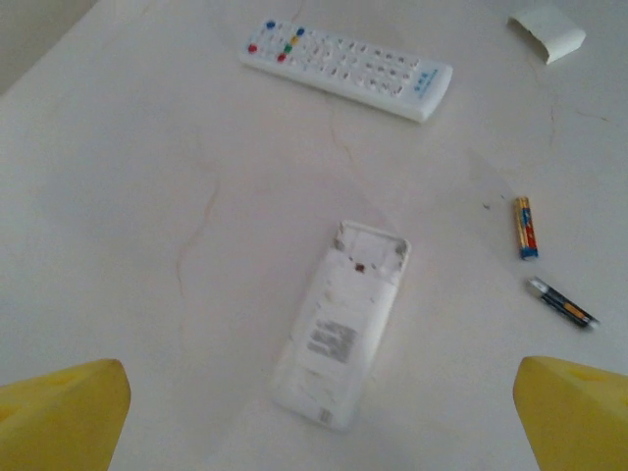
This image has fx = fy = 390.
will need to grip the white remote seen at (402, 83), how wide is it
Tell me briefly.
Width-wise, the white remote seen at (402, 83) comes in at 1.9 inches.
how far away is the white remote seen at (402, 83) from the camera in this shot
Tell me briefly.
From the lens, the white remote seen at (402, 83) is about 11.5 inches away.
